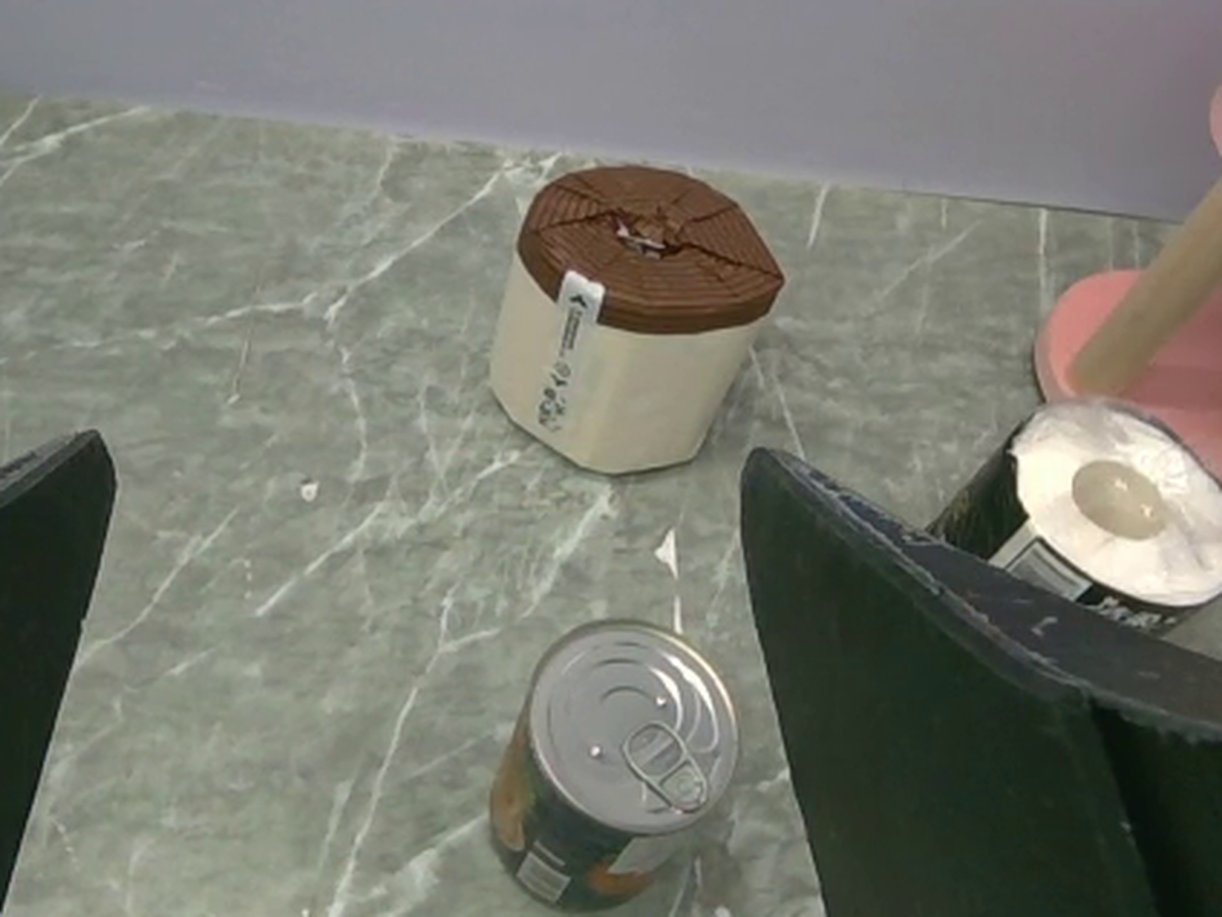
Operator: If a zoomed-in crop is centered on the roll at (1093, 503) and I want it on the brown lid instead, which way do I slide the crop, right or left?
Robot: left
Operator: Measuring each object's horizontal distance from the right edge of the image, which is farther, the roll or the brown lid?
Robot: the brown lid
